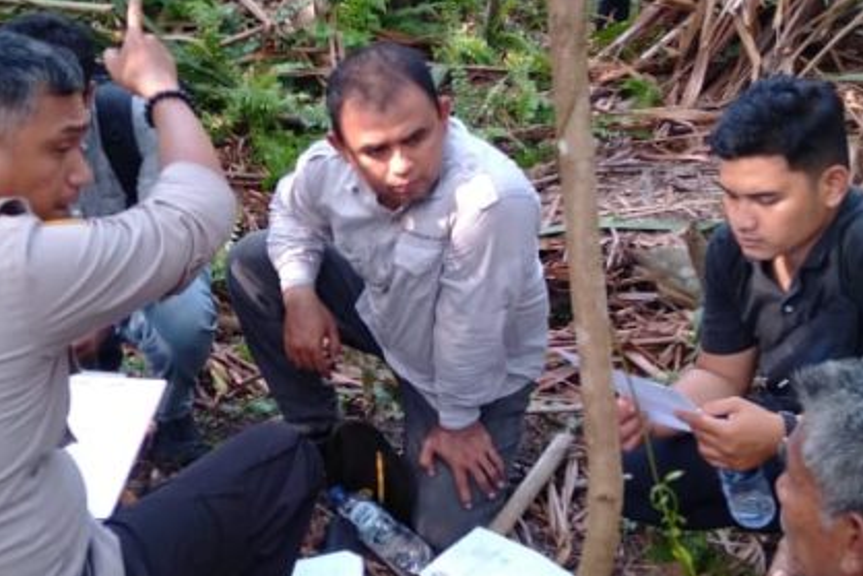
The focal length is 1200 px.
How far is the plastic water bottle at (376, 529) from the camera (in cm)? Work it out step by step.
Opposite edges: (330, 492), (426, 570)
Actual span ≈ 35.6 cm
Span in the image = √((426 − 330)² + (570 − 492)²) = 124 px
Depth = focal length × actual span ÷ span in the image = 1200 × 35.6 ÷ 124 = 344.5 cm
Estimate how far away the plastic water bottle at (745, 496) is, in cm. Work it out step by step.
Opposite edges: (752, 469), (752, 532)
Actual span ≈ 16.2 cm
Span in the image = 532 − 469 = 63 px
Depth = focal length × actual span ÷ span in the image = 1200 × 16.2 ÷ 63 = 308.6 cm
